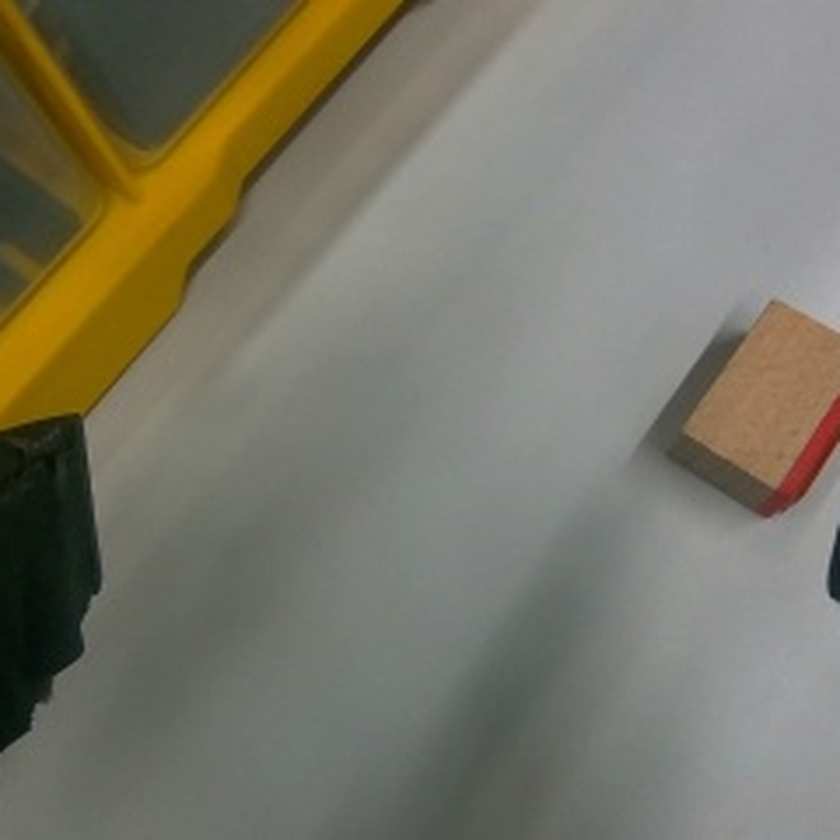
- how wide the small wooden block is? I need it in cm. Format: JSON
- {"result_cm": 2.4}
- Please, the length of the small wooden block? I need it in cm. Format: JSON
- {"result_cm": 3.7}
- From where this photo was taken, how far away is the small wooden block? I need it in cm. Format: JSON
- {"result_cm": 14.4}
